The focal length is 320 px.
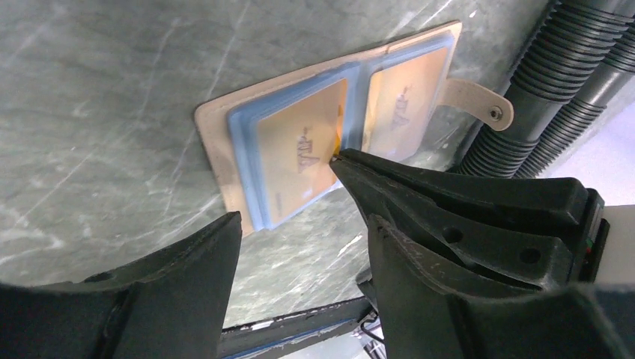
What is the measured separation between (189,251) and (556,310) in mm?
88

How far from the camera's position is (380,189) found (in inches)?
7.04

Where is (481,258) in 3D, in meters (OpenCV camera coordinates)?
(0.072, 0.034, 0.141)

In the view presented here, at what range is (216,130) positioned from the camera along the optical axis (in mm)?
145

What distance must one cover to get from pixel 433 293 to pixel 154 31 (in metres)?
0.115

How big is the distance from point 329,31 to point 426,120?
0.385ft

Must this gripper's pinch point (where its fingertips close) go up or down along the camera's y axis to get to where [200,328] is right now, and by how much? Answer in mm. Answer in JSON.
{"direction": "down", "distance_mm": 28}

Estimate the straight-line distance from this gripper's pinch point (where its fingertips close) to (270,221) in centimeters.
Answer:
6.1

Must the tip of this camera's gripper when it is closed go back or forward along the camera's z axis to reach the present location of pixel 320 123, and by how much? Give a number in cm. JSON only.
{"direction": "forward", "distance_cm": 2.3}

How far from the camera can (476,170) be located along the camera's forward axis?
1.014 feet

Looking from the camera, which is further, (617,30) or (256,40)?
(617,30)

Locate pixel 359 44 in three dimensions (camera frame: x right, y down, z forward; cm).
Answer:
(2.1, -6.8, 15.9)

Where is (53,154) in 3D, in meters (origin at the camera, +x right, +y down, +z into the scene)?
(-0.096, -0.010, 0.116)

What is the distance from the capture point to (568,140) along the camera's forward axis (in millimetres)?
364

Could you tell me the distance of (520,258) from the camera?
133 millimetres

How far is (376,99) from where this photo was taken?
0.184 meters

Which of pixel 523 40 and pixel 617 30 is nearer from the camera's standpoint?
pixel 617 30

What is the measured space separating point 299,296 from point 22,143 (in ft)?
0.986

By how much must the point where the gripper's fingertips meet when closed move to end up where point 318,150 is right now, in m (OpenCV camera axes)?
(0.007, -0.035, 0.037)

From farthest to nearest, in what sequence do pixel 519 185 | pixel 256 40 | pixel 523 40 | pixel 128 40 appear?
1. pixel 523 40
2. pixel 519 185
3. pixel 256 40
4. pixel 128 40

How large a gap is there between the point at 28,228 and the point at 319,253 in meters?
0.220

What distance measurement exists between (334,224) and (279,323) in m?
0.179

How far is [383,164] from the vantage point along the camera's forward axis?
0.611 ft

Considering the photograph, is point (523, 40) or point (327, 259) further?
point (327, 259)

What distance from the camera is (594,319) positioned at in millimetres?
33

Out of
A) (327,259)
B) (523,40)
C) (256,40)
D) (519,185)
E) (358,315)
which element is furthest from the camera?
(358,315)

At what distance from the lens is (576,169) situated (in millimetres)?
745
